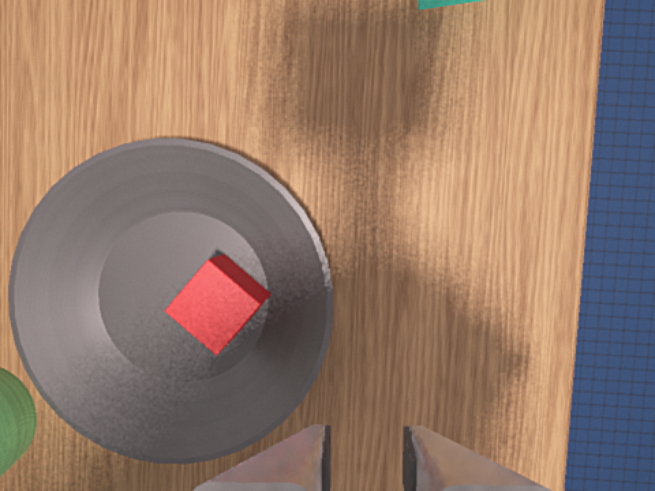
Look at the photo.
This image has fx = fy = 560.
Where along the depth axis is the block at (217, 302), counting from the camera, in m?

About 0.255m.

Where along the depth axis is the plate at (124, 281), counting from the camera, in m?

About 0.291m.

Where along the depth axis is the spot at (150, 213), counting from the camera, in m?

About 0.286m.

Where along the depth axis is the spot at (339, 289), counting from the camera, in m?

About 0.287m.

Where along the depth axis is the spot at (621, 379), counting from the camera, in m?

About 1.204m.

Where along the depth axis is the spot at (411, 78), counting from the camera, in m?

About 0.278m.

